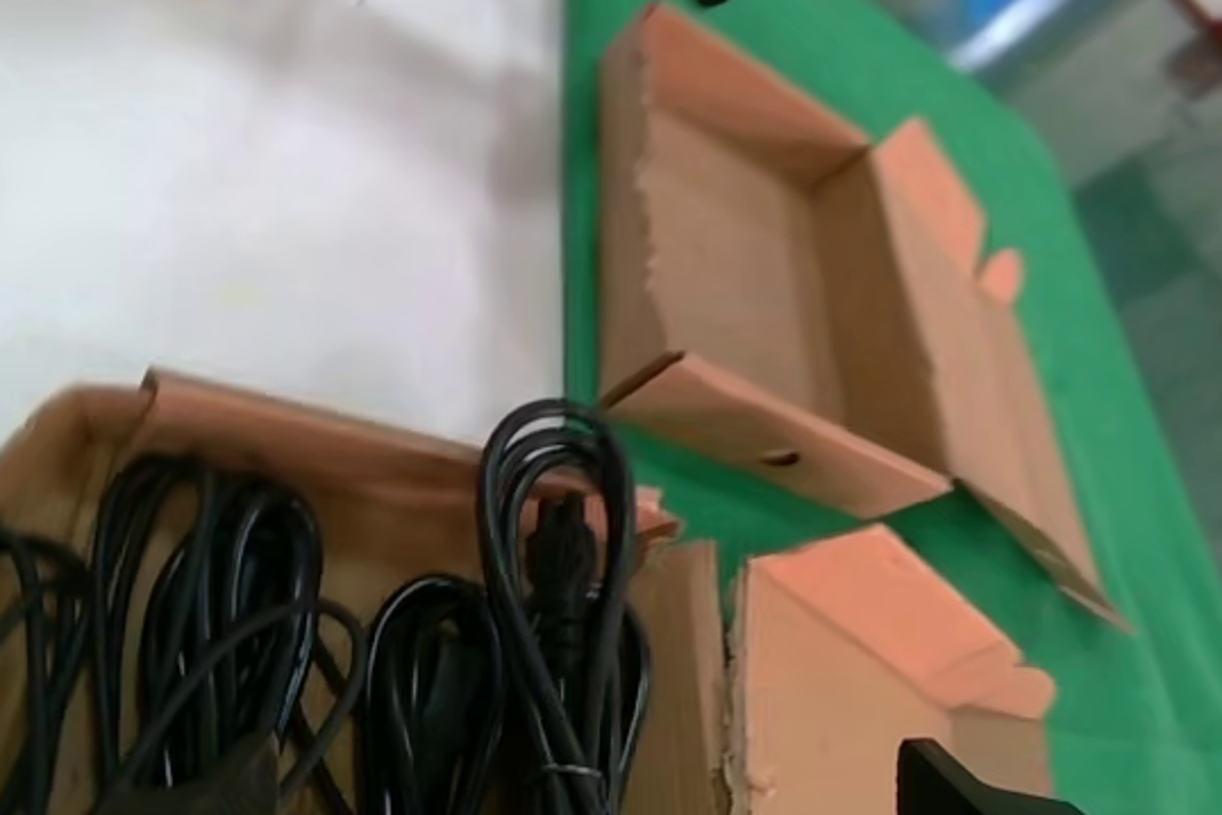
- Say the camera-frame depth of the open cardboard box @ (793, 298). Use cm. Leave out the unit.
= 52.5
